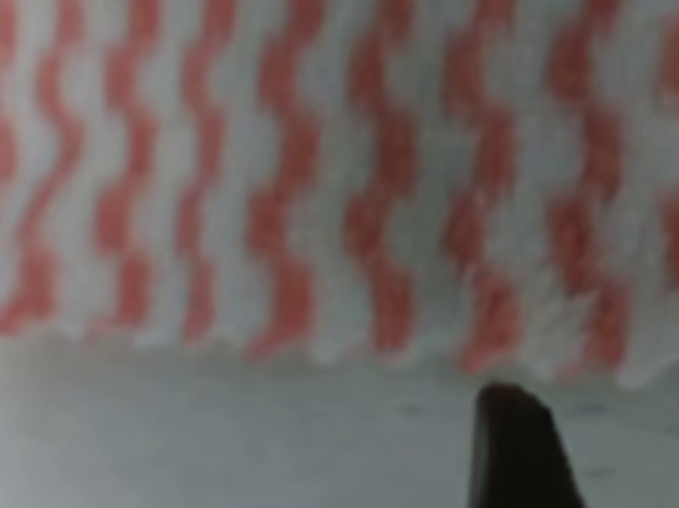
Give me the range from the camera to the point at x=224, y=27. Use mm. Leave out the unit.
154
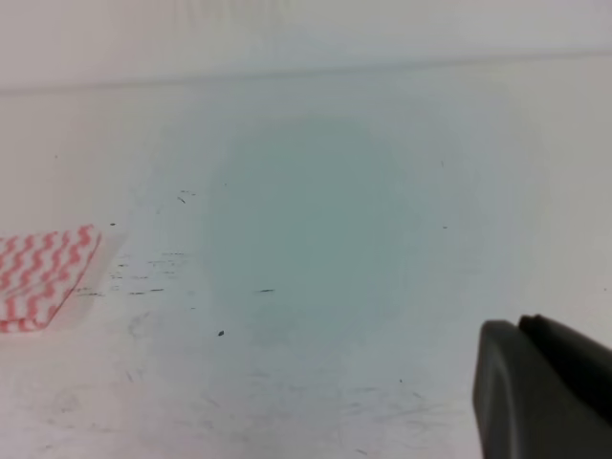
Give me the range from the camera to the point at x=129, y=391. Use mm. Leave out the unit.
306
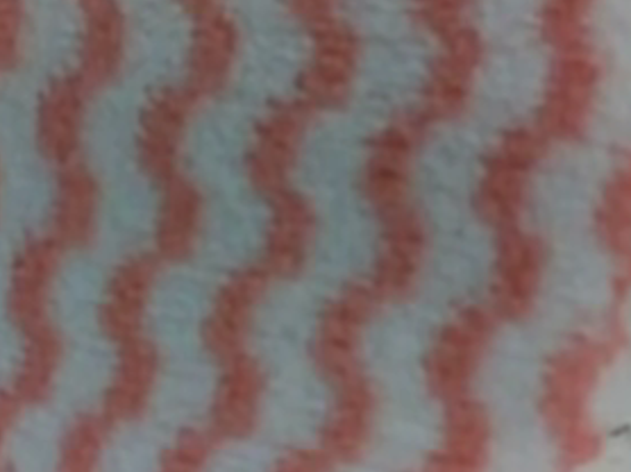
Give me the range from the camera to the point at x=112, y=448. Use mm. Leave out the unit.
181
